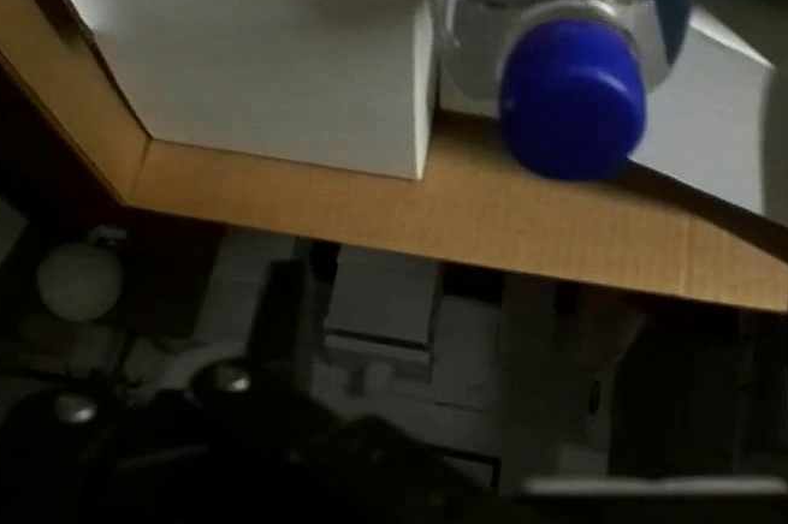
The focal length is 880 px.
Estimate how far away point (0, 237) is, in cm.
275.6
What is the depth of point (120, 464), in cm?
10.5
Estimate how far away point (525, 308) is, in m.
3.360
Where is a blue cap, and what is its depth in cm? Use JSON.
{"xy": [570, 85], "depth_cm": 17.5}
